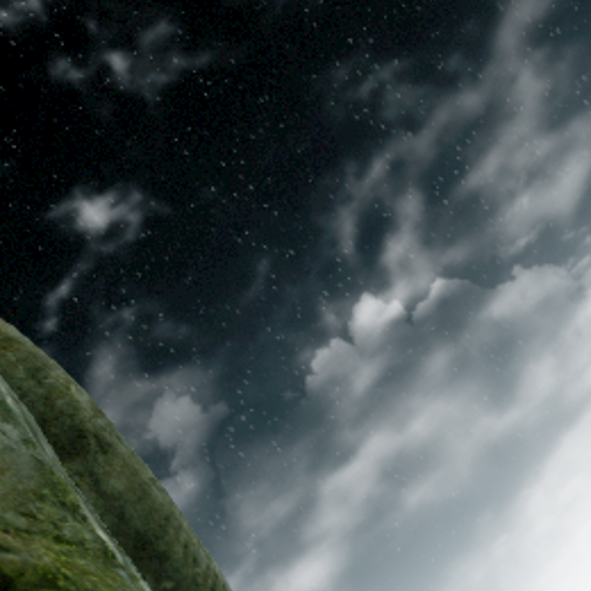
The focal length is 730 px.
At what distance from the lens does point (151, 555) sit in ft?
6.70

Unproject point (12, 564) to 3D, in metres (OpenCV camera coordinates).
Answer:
(-0.30, 0.28, 0.81)

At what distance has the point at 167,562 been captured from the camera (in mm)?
2050

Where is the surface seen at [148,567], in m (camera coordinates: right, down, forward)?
(-0.38, 0.71, 2.02)

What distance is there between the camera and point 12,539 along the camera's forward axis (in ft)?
2.98

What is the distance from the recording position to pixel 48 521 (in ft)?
3.46

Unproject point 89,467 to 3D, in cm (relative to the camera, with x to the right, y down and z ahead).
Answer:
(-59, 48, 217)

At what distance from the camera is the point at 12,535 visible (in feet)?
3.04

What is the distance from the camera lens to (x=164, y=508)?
2186mm

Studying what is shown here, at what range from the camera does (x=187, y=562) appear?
208 cm

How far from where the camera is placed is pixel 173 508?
223cm

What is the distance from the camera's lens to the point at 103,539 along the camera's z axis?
3.61ft
